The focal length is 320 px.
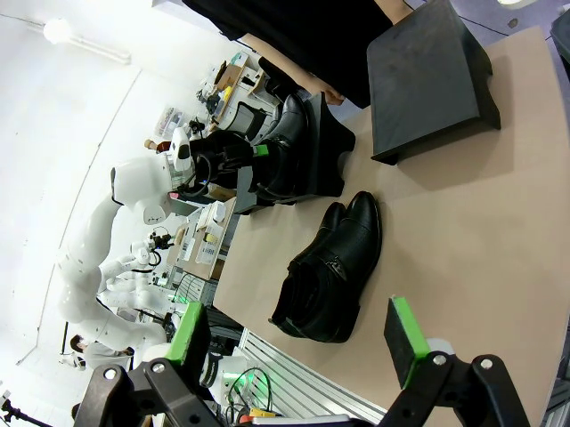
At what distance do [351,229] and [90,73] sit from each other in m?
5.532

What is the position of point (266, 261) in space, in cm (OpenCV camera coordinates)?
(-5.6, 12.1, 92.5)

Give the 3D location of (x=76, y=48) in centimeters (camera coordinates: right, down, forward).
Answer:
(-352.1, -288.2, 403.2)

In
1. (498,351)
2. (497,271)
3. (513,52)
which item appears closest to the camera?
(498,351)

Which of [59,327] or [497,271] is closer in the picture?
[497,271]

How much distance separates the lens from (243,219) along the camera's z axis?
1.282m

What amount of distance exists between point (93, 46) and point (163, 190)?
5275mm

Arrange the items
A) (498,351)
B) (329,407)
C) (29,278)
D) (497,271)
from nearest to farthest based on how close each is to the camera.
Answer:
(498,351) < (497,271) < (329,407) < (29,278)

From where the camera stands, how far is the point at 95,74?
4.276 meters

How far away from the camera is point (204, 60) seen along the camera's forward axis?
14.965 feet

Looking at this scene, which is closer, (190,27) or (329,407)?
(329,407)

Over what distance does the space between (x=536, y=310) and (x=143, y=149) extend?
538.4 centimetres

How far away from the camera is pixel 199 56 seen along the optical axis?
4468mm

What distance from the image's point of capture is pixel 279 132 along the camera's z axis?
0.731 metres

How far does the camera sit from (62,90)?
3951mm

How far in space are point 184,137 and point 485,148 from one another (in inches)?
21.38

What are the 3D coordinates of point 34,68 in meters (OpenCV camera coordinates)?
(-4.061, -2.440, 3.621)

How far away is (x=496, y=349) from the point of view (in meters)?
0.278

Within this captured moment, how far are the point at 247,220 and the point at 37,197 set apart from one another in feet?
14.087

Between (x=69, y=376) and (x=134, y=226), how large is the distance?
2512mm

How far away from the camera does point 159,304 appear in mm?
2237

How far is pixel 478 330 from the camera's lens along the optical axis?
1.012 feet

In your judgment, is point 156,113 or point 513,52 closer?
point 513,52
